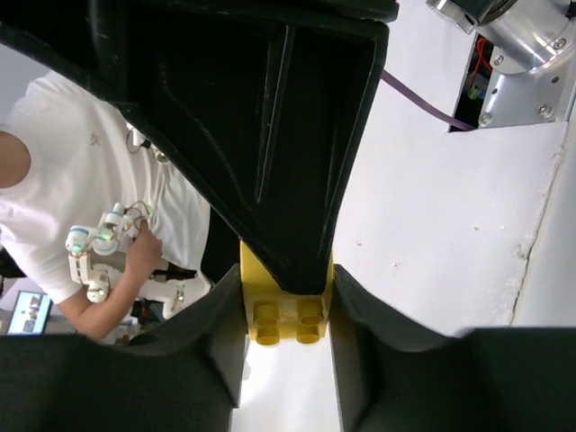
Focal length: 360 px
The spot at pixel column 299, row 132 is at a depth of 3.9 inches.
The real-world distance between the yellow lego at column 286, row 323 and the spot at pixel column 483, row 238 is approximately 11.5 inches.
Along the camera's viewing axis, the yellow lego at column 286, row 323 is 5.2 inches out.
